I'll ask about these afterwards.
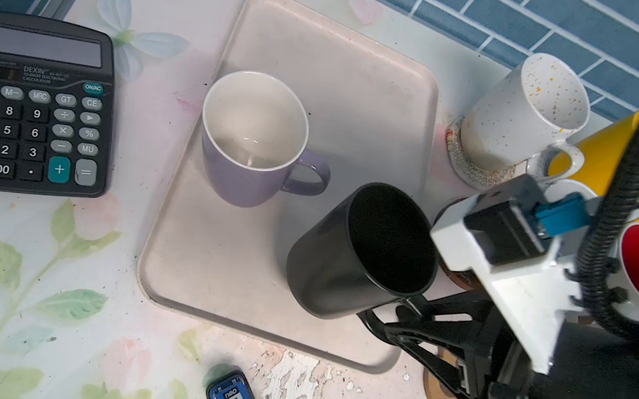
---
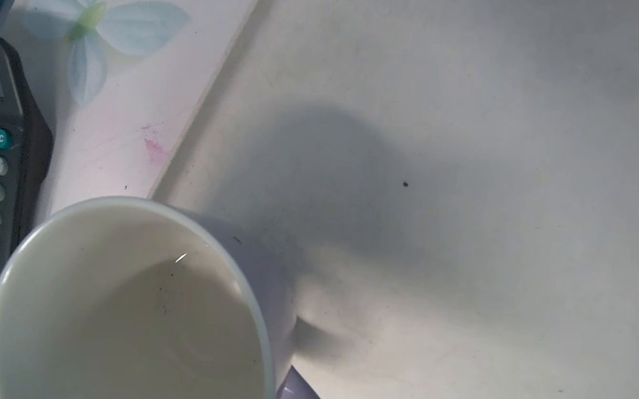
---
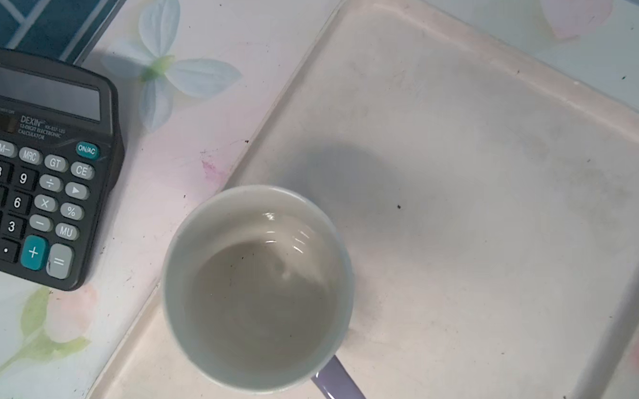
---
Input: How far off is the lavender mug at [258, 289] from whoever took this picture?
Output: In this image, the depth of the lavender mug at [258, 289] is roughly 221 millimetres.
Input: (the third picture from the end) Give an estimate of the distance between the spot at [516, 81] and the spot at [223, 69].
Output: The actual distance between the spot at [516, 81] and the spot at [223, 69] is close to 316 millimetres.
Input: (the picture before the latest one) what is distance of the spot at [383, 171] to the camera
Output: The depth at the spot at [383, 171] is 176 millimetres.
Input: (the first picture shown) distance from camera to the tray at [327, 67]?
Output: In camera coordinates, the tray at [327, 67] has a depth of 442 millimetres.
